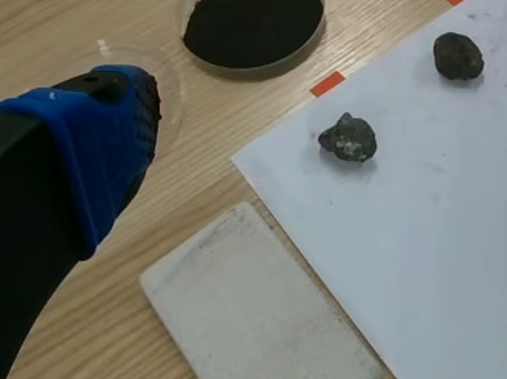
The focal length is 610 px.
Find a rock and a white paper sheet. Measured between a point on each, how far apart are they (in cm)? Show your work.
Rock: pixel (352, 141), depth ≈ 30.0 cm
White paper sheet: pixel (489, 253), depth ≈ 28.0 cm
Offset across the image ≈ 8.1 cm
Depth offset = 30.0 − 28.0 = 2.0 cm
Straight-line distance = √(offset across the image² + depth offset²) = √(8.1² + 2.0²) = 8.3 cm
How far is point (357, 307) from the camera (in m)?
0.271
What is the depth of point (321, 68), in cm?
34.3
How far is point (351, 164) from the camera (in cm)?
30.9
